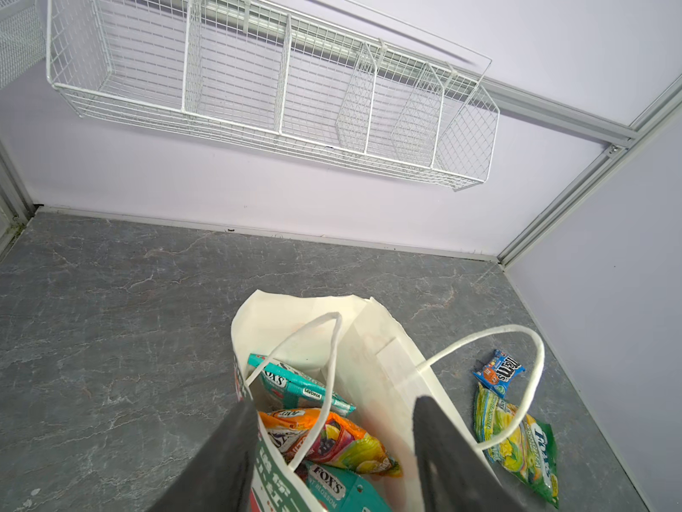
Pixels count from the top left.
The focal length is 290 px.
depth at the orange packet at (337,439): 30 centimetres
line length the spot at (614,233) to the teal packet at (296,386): 80 centimetres
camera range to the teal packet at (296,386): 32 centimetres
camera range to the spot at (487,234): 85 centimetres
